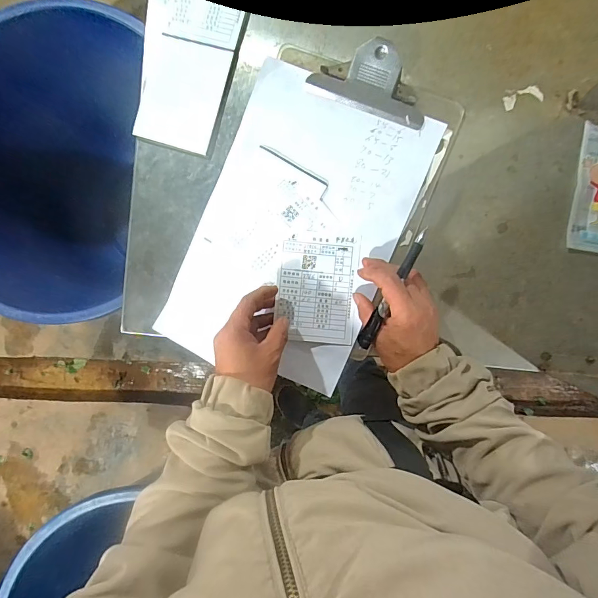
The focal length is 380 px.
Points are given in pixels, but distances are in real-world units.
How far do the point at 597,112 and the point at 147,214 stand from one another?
0.529m

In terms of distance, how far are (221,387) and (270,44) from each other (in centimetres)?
39.5

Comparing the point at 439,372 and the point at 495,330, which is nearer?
the point at 439,372

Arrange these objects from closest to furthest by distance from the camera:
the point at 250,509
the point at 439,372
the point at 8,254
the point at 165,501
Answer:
the point at 250,509, the point at 165,501, the point at 439,372, the point at 8,254

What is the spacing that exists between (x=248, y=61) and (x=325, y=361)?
0.365 m

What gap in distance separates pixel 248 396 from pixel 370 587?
0.184 meters

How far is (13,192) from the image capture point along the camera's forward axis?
92.1 centimetres

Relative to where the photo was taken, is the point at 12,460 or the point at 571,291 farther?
the point at 12,460

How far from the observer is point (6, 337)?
4.254 ft

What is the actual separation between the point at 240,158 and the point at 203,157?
0.152ft

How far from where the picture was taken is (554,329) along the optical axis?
0.431 m

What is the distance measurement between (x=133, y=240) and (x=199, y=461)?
10.81 inches

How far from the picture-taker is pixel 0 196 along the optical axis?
35.76 inches

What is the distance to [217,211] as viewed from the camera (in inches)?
17.74

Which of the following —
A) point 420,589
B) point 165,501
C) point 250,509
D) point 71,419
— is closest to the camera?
point 420,589

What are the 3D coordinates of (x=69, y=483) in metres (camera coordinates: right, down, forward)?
(-0.768, 0.617, 1.275)

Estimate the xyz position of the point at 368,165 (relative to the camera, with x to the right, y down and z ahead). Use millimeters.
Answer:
(81, -154, 440)

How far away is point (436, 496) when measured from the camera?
11.07 inches

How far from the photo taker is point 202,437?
0.337 m

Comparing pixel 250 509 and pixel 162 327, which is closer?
pixel 250 509

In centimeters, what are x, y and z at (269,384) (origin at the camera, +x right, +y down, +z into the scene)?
(-2.9, 8.5, 37.7)

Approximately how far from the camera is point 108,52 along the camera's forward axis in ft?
2.796

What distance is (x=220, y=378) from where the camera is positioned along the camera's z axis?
36.2cm
